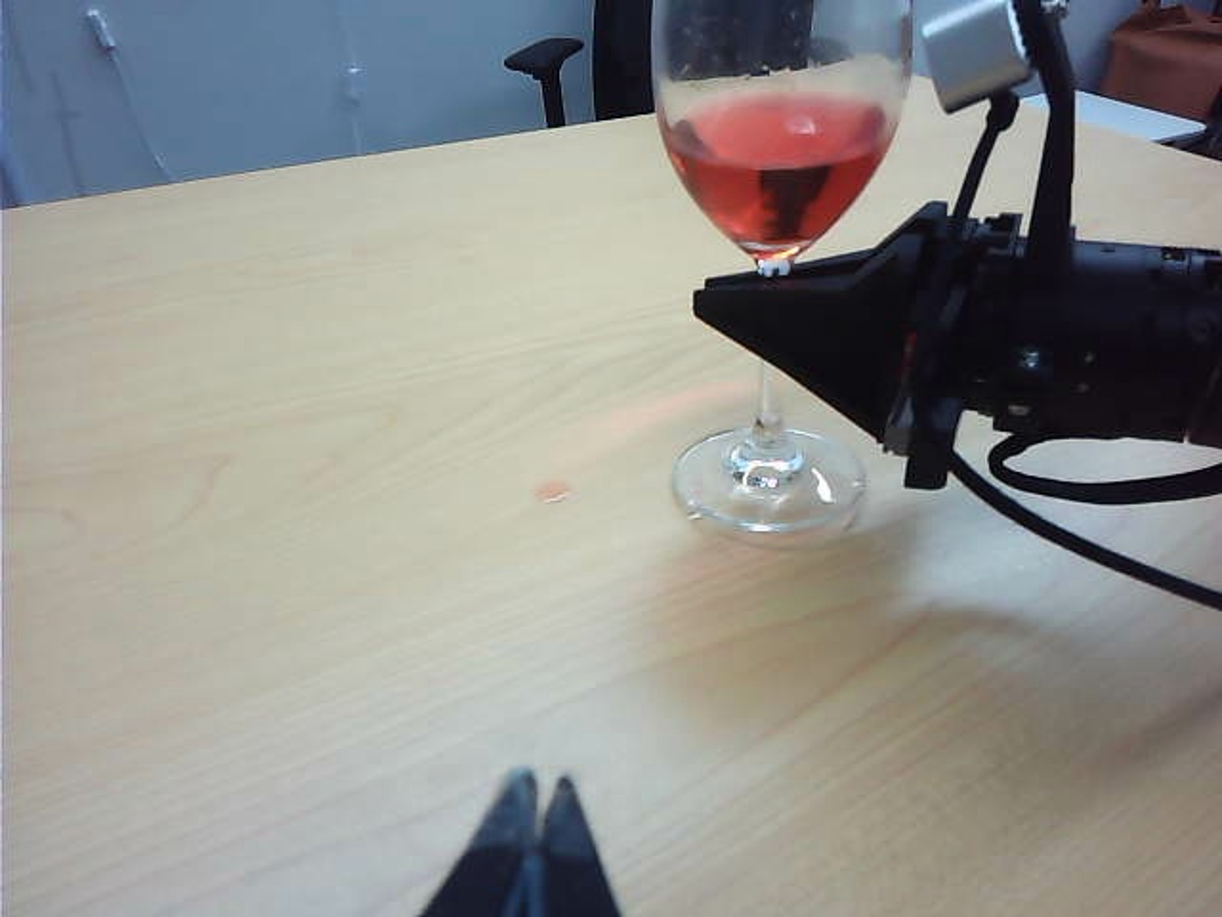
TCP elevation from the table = 12.6 cm
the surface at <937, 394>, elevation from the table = 7.7 cm
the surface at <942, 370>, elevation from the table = 8.4 cm
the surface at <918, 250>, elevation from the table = 11.1 cm
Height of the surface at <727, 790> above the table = 0.0 cm
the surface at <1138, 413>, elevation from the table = 7.9 cm
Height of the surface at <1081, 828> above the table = 0.0 cm
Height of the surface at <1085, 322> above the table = 10.3 cm
